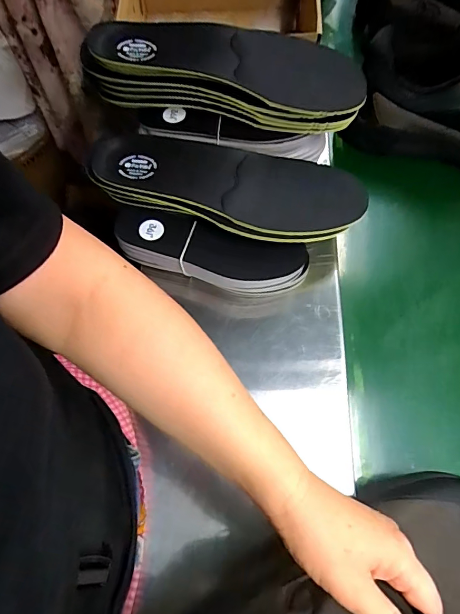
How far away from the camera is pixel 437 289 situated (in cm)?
52.8

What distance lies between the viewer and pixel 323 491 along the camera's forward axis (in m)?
0.26

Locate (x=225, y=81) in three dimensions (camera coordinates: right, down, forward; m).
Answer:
(-0.004, -0.227, 0.415)

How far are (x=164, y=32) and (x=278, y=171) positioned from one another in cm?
20.7

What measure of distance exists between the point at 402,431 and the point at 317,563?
250 mm

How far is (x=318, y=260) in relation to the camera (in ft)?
1.63

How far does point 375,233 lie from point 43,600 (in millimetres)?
511

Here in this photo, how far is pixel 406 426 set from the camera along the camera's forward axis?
451mm

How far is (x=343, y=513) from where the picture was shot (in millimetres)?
248

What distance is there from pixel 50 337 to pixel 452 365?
1.436 ft

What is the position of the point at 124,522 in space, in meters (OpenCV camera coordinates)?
(-0.079, 0.160, 0.306)

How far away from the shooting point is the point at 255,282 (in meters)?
0.44

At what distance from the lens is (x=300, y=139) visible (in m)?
0.46

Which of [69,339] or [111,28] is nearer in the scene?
[69,339]

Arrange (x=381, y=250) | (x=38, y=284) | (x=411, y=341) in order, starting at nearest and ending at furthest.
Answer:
1. (x=38, y=284)
2. (x=411, y=341)
3. (x=381, y=250)

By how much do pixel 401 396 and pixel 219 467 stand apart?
0.28m

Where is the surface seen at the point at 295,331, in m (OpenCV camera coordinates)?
(0.073, 0.028, 0.464)

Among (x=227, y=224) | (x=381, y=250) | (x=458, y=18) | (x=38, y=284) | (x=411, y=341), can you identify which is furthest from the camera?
(x=458, y=18)

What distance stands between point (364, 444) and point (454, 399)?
0.12m

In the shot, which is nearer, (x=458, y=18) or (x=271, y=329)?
(x=271, y=329)

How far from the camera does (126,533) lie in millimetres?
307

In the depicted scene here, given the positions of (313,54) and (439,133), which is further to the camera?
(439,133)

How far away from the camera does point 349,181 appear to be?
1.462 ft
